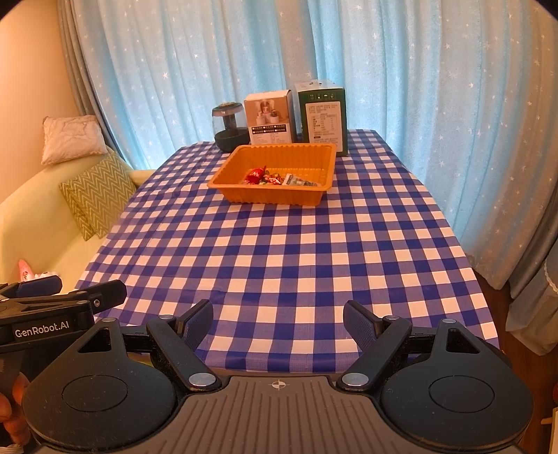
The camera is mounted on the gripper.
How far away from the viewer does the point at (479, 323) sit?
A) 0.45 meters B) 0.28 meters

B

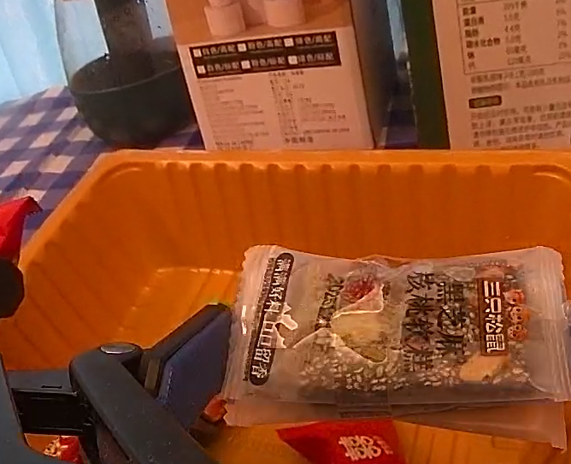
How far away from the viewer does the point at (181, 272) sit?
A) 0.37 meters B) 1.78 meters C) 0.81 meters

A

